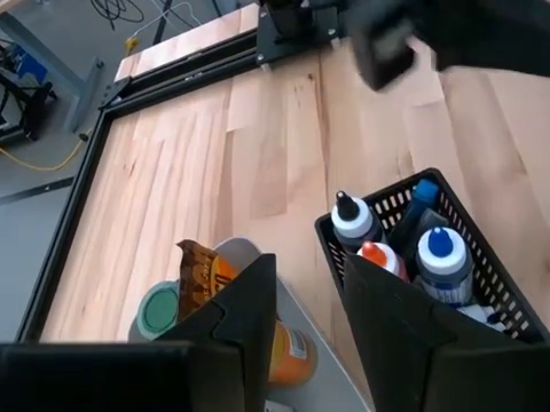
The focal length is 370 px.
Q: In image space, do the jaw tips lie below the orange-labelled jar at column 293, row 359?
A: No.
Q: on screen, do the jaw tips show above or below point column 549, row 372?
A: Above.
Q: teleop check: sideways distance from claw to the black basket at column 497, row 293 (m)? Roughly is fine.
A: 0.14 meters to the right.
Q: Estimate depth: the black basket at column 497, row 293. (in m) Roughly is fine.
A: 0.25 meters.
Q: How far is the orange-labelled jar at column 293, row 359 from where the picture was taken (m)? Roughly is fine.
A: 0.28 meters.
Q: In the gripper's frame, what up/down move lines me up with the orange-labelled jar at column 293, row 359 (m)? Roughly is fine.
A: 0.15 meters down.
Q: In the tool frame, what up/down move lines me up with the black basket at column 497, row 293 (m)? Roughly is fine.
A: 0.08 meters down.
